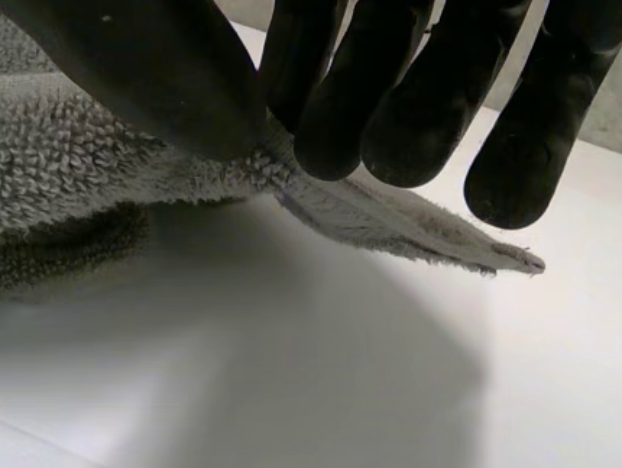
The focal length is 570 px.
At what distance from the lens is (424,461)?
18.7cm

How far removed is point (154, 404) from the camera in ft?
0.591

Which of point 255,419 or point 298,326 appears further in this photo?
point 298,326

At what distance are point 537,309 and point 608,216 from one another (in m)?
0.183

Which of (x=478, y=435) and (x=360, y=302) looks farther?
(x=360, y=302)

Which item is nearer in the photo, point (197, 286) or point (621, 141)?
point (197, 286)

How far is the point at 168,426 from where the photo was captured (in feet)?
0.573

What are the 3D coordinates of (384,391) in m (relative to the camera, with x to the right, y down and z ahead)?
(0.027, 0.058, 0.209)

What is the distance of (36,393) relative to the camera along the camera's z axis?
0.173 metres

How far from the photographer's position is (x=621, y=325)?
0.293 metres

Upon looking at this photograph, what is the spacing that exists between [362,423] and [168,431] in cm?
6.4

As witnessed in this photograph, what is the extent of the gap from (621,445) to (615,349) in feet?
0.217

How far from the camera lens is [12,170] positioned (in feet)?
0.536

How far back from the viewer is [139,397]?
18.1 cm

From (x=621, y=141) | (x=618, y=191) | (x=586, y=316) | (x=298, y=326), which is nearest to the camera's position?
(x=298, y=326)

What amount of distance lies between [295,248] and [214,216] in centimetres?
4.3

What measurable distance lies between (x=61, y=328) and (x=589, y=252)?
1.013 feet

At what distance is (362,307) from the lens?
0.810 ft

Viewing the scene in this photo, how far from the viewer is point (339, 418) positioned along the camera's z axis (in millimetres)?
193

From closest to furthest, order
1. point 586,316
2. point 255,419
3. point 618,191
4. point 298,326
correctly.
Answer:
point 255,419, point 298,326, point 586,316, point 618,191

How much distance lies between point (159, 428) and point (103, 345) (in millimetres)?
39

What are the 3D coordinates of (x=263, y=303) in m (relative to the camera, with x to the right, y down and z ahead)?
(-0.019, 0.028, 0.235)

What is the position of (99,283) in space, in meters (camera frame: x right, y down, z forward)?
(-0.081, 0.019, 0.221)
